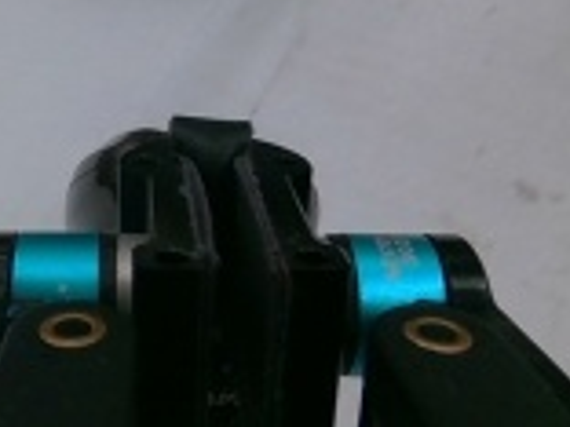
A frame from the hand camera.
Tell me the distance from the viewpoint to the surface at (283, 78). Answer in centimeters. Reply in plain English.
The range from the camera to the surface at (283, 78) is 31.7 centimeters.
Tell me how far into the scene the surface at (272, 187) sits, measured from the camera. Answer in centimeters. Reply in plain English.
Measured from the camera, the surface at (272, 187) is 9.8 centimeters away.
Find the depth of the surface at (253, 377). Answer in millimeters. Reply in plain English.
The surface at (253, 377) appears at a camera distance of 89 millimeters.
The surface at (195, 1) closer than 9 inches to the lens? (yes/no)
No.
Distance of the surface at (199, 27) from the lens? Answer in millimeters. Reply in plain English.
The estimated depth of the surface at (199, 27) from the camera is 324 millimeters.
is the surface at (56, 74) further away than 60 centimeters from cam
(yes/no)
No.
